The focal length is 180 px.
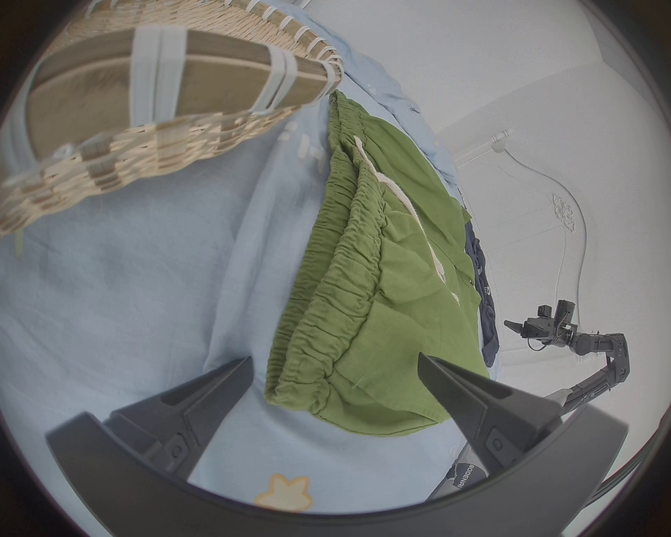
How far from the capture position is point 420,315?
108 mm

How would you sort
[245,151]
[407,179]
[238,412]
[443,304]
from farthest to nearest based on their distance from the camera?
[407,179], [443,304], [245,151], [238,412]

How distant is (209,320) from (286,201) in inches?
3.15

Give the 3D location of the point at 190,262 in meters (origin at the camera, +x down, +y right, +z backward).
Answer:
(-0.003, -0.064, -0.067)

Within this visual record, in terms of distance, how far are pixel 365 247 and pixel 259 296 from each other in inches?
2.41

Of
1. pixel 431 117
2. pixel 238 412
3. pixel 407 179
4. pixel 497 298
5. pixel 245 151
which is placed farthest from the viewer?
pixel 431 117

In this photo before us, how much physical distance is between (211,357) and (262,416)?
38 millimetres

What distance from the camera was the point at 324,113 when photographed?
16.2 cm

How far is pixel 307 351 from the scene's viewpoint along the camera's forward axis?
0.076 m

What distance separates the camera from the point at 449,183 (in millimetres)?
761

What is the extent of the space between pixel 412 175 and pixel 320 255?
161 mm

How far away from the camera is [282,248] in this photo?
101 millimetres

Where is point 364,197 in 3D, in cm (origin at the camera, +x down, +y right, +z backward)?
(-4.4, 1.8, -10.7)

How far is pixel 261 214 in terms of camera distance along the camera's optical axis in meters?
0.092

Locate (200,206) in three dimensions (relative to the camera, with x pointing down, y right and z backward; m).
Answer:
(-0.031, -0.067, -0.074)

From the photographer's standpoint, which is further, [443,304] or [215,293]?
[443,304]

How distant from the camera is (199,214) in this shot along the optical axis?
7.3 centimetres

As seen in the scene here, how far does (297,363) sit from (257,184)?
9.8cm

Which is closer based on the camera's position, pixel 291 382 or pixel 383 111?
pixel 291 382

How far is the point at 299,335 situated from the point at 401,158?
205mm

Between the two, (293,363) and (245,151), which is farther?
(245,151)

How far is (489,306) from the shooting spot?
0.481m

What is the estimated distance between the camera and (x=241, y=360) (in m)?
0.066
